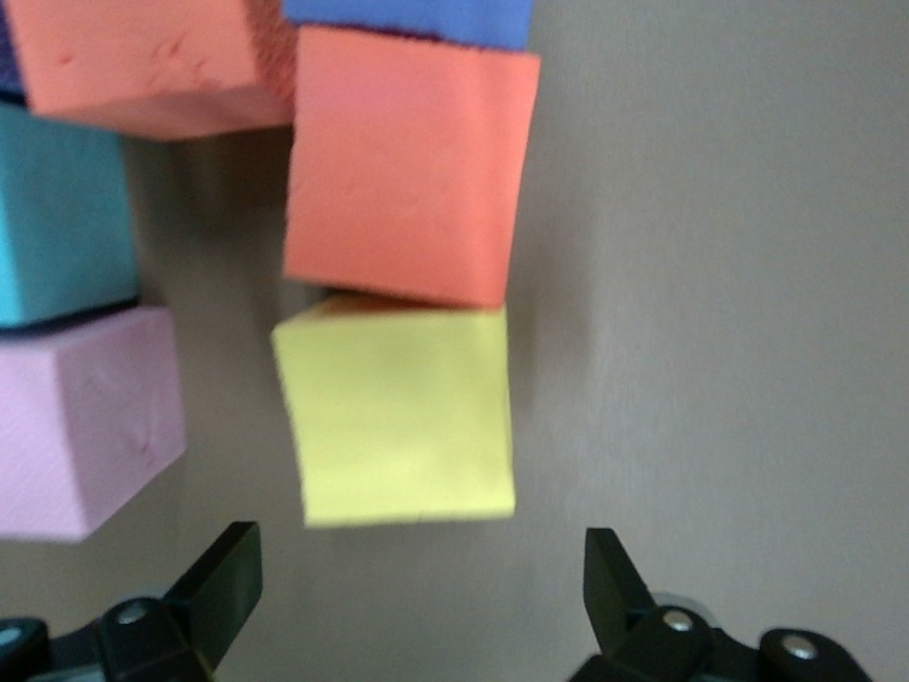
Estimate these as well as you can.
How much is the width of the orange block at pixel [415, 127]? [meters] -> 0.057
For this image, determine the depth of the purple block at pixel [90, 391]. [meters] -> 0.169
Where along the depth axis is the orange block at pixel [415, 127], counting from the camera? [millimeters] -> 133
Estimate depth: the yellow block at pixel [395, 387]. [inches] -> 5.8
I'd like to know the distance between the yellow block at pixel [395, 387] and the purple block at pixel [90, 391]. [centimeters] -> 10.0
